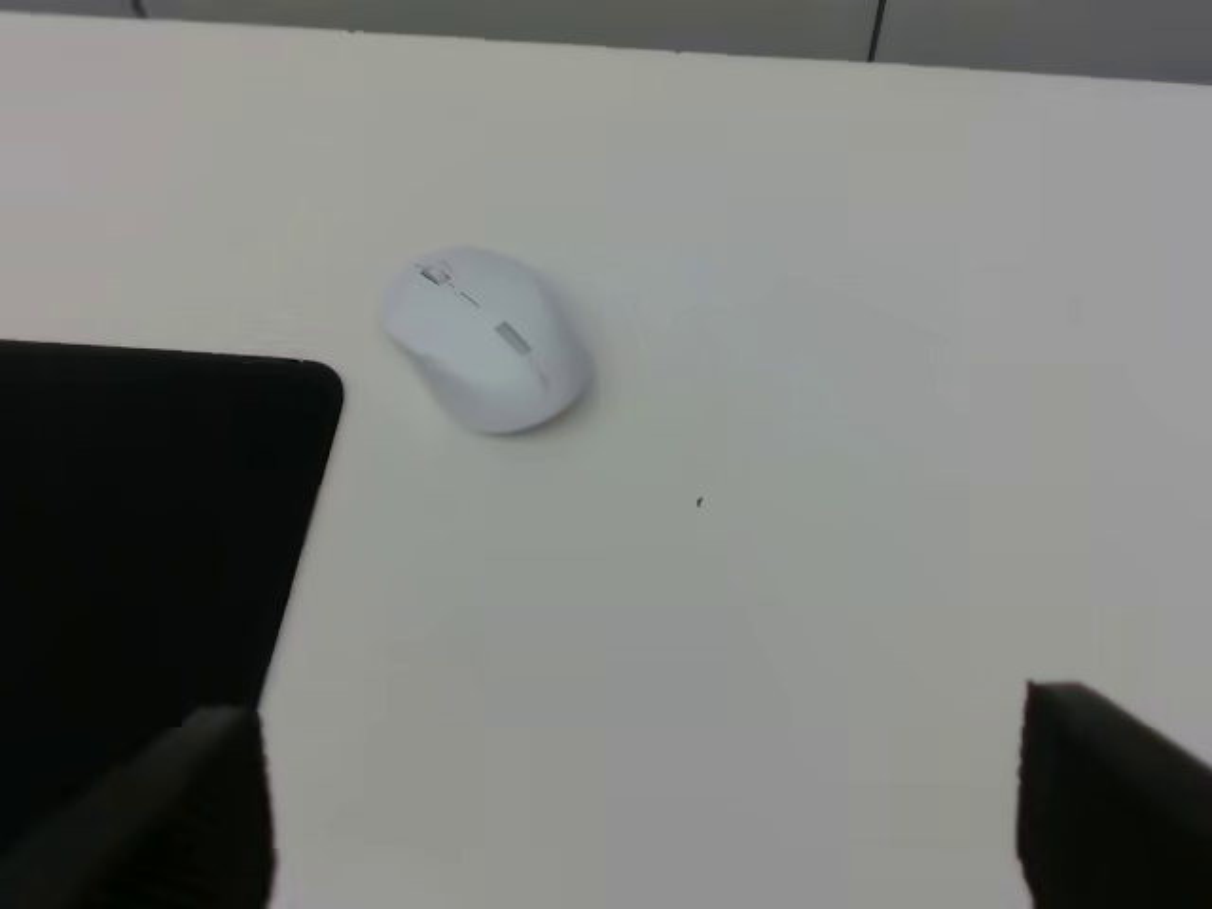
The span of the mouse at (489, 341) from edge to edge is 5.9 centimeters.
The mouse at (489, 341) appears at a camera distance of 43.6 centimeters.
